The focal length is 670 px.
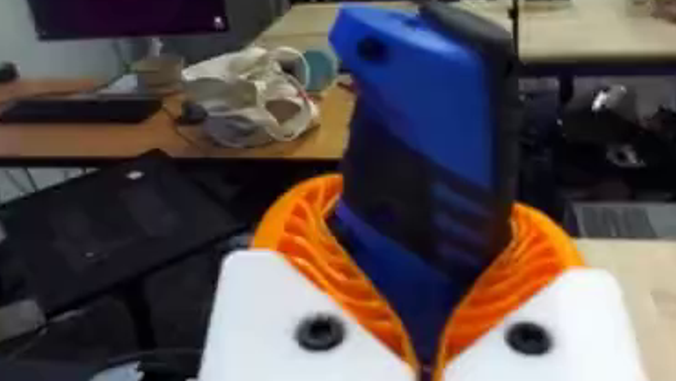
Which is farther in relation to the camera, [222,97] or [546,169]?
[546,169]

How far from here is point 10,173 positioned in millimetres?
2378

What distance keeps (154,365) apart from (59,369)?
0.203 ft

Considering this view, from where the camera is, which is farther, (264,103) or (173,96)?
(173,96)

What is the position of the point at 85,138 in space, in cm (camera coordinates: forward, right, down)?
(164.7, -59.0, -12.6)

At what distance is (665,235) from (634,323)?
41.6 centimetres

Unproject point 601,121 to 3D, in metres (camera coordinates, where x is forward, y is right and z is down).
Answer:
(2.600, 1.062, -0.276)

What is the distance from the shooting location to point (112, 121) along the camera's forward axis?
68.15 inches

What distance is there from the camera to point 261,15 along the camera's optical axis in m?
3.040

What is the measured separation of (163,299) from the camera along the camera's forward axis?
2.159 m

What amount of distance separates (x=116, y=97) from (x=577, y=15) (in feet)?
5.373

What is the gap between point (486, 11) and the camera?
2.611 metres

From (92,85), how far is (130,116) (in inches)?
13.76

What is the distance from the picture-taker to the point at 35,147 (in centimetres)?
162.7

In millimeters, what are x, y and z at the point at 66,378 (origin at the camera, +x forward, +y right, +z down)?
(450, -168, 117)

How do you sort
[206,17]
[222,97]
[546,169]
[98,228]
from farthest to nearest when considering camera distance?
[546,169]
[206,17]
[222,97]
[98,228]

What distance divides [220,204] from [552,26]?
1701mm

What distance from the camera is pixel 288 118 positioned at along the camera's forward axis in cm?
153.3

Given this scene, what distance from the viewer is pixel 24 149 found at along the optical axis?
63.79 inches

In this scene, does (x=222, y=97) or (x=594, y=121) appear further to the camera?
(x=594, y=121)

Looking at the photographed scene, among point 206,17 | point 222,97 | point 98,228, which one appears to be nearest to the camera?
point 98,228

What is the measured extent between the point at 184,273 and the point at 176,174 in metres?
1.190

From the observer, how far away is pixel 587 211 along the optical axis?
1177 mm
